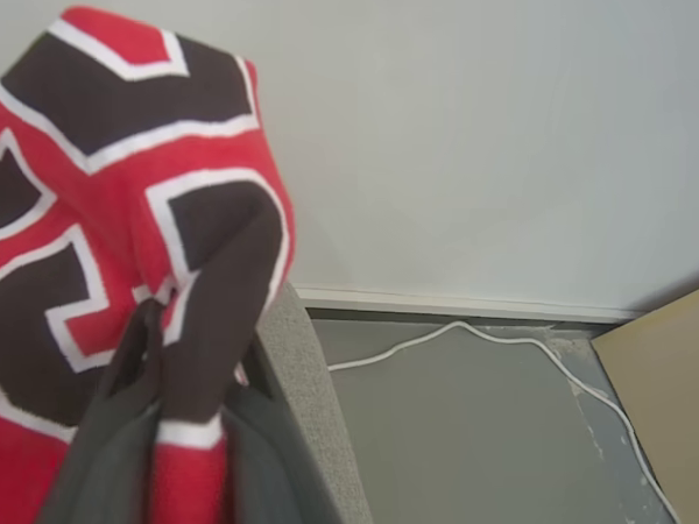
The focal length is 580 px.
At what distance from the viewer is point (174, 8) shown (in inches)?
13.15

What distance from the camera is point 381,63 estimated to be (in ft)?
1.424

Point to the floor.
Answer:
(478, 488)

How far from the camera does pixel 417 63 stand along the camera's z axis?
44.3 centimetres

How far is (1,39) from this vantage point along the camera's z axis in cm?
31.3

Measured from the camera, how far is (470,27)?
43.2 centimetres

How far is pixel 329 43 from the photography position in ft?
1.311

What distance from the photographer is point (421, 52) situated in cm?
43.6

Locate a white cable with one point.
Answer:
[557,362]
